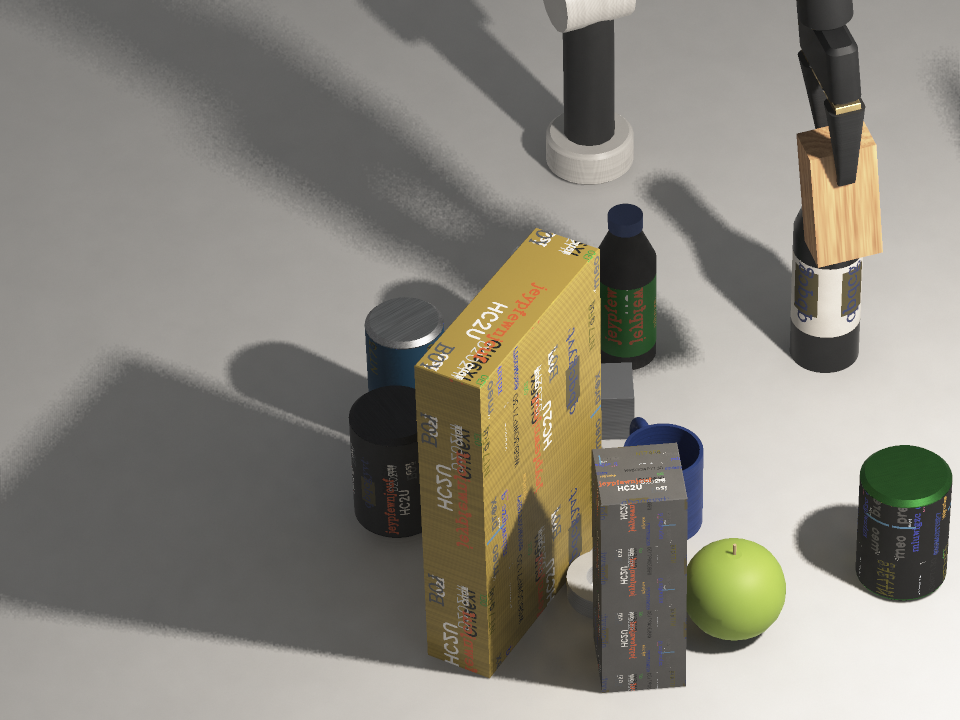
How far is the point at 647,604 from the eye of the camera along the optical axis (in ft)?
10.569

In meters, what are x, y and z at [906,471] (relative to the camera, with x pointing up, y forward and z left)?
(-0.089, 3.307, -0.341)

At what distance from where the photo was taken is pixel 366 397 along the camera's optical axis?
3.393 meters

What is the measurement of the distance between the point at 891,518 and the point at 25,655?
703mm

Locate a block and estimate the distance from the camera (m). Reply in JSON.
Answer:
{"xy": [836, 207], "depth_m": 3.246}

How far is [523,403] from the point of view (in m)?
3.182

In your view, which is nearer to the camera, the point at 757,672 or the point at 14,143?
the point at 757,672

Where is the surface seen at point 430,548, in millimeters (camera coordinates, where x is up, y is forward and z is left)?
(-148, 3238, 39)

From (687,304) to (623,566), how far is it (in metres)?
0.503

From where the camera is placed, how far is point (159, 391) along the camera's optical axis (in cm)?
357.4

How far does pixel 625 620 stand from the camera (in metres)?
3.230

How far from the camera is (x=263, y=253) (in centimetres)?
371.5

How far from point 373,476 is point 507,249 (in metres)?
0.399

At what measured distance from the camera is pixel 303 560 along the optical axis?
3.407m

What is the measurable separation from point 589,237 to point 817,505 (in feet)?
1.330

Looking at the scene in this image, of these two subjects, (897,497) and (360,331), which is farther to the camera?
(360,331)

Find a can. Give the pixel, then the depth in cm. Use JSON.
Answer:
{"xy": [386, 461], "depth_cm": 336.5}

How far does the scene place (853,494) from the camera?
3.451m

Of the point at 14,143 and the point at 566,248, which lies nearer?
the point at 566,248
